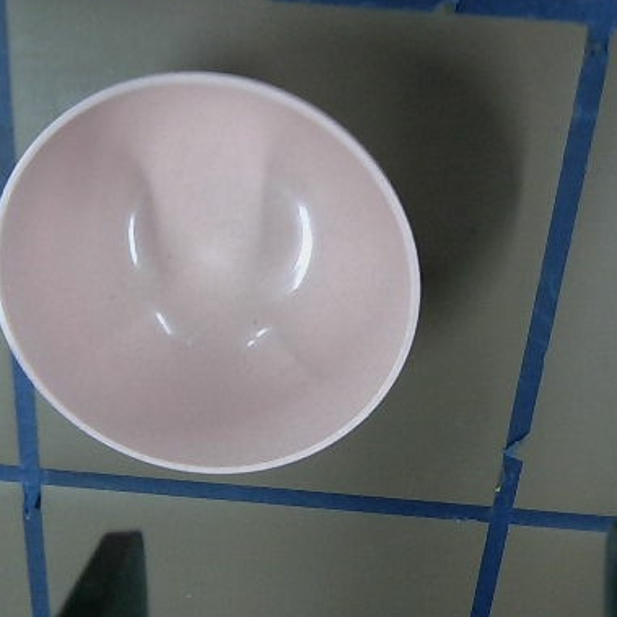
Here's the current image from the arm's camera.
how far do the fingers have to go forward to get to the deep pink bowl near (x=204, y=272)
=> That'd be 7.0 inches.
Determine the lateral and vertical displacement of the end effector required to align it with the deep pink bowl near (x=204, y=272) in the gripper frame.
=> It's 2.4 inches left and 1.6 inches up.
